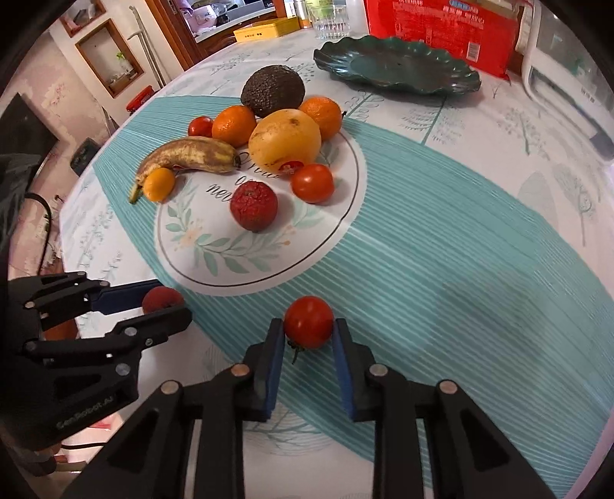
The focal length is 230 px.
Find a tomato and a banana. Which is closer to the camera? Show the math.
Tomato: pixel (312, 184), depth ≈ 14.9 cm
Banana: pixel (188, 153), depth ≈ 18.1 cm
Depths: 14.9 < 18.1
Closer: tomato
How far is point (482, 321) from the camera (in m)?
0.116
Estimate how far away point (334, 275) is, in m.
0.146
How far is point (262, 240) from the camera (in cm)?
16.4
